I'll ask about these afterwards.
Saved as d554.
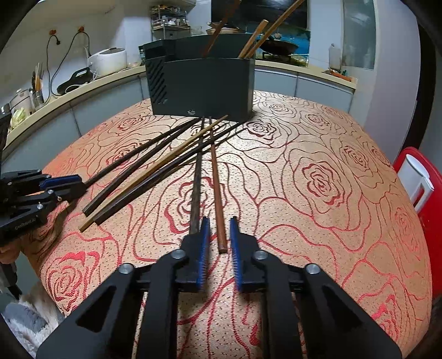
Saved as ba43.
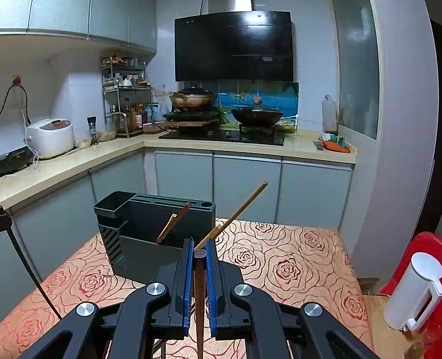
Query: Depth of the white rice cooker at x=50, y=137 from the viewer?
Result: 90.7 cm.
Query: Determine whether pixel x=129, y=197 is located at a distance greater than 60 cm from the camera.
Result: No.
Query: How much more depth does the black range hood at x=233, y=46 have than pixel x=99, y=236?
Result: 82.0 cm.
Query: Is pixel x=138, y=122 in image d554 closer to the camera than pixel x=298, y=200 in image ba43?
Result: Yes.
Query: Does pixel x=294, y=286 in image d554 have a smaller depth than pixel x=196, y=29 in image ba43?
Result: Yes.
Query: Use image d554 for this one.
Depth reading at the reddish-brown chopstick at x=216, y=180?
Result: 16.8 cm.
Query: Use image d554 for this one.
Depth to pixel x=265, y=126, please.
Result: 27.4 cm.
